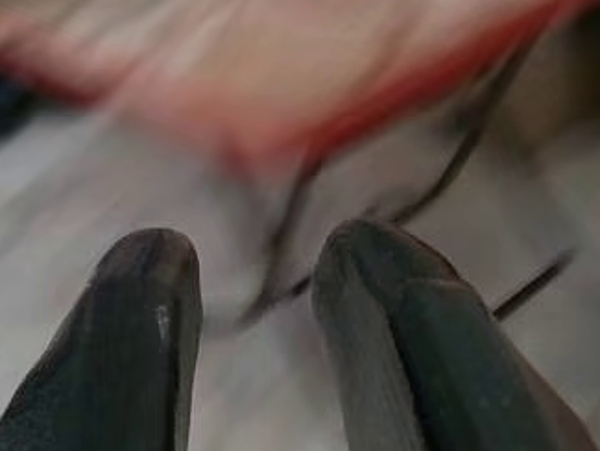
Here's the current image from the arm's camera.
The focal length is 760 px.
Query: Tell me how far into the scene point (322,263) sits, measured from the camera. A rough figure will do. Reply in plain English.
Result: The photo places point (322,263) at a depth of 0.10 m.
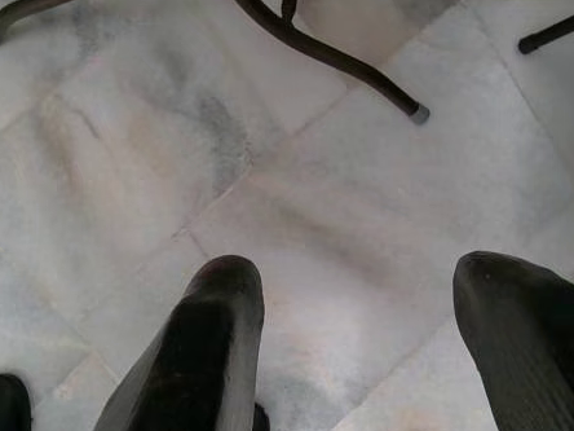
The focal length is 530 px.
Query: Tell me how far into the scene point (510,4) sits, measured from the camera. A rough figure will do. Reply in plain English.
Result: The photo places point (510,4) at a depth of 0.76 m.
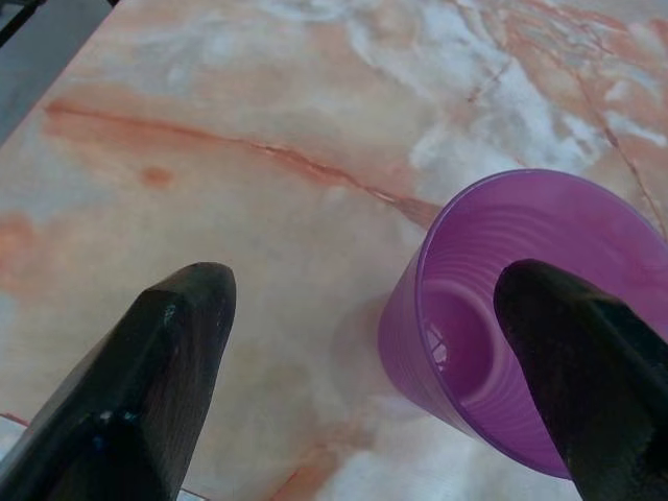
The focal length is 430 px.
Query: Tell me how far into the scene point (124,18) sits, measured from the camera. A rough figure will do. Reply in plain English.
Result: The photo places point (124,18) at a depth of 0.21 m.
